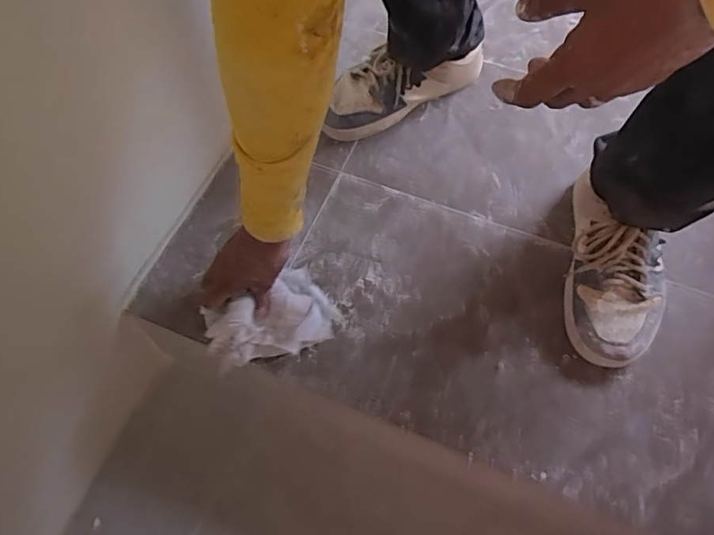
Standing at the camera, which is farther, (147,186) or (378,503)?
(378,503)

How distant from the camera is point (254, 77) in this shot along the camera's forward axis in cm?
35.9

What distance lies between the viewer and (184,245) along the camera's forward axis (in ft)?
2.180

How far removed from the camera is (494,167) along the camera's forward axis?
739 mm

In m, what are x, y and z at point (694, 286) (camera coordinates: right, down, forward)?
(0.444, 0.025, 0.665)

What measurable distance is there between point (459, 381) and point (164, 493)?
44.4 cm

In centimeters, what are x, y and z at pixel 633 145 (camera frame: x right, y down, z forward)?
(27.7, -12.3, 50.5)

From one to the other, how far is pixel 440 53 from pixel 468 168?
16.6 centimetres

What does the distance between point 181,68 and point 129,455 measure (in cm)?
53.5

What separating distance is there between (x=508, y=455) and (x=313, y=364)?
0.789 ft

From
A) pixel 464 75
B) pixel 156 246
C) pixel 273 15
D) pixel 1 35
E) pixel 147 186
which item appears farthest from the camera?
pixel 464 75

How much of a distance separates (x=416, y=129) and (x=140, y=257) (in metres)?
0.442

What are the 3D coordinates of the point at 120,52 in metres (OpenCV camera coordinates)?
(-0.223, -0.202, 0.467)

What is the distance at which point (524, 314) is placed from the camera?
0.635 meters

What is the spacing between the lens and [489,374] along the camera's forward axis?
59.5cm

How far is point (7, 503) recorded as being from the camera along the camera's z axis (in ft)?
2.159

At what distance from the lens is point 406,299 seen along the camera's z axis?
63.8 centimetres

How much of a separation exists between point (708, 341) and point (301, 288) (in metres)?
0.510

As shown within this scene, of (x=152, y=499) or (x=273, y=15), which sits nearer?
(x=273, y=15)

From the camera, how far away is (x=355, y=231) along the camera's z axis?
2.264 ft

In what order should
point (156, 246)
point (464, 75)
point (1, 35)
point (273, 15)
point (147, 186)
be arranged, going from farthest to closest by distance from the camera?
point (464, 75) → point (156, 246) → point (147, 186) → point (1, 35) → point (273, 15)

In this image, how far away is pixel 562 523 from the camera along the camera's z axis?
672mm

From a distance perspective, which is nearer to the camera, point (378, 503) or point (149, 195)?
point (149, 195)
